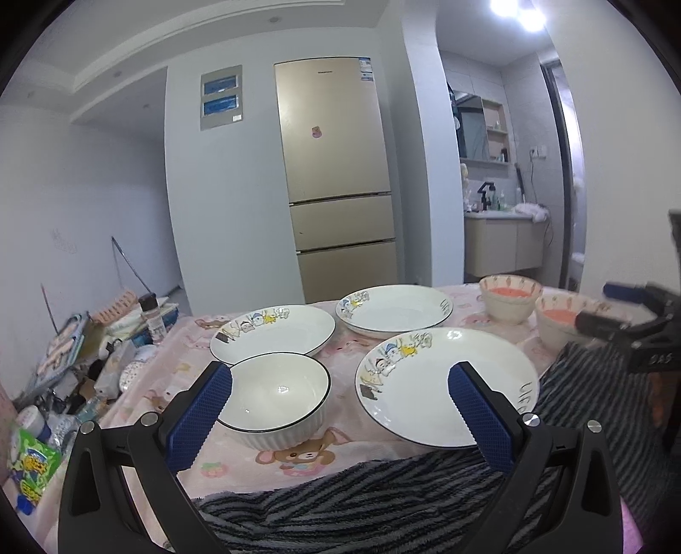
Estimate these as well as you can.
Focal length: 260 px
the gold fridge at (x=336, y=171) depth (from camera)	47.8 in.
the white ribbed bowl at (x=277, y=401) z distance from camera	10.1 in.
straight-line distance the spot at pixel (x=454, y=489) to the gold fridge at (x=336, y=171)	51.5 in.
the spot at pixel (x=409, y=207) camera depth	66.8 in.
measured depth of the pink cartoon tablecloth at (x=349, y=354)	14.6 in.
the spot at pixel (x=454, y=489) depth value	5.0 in.
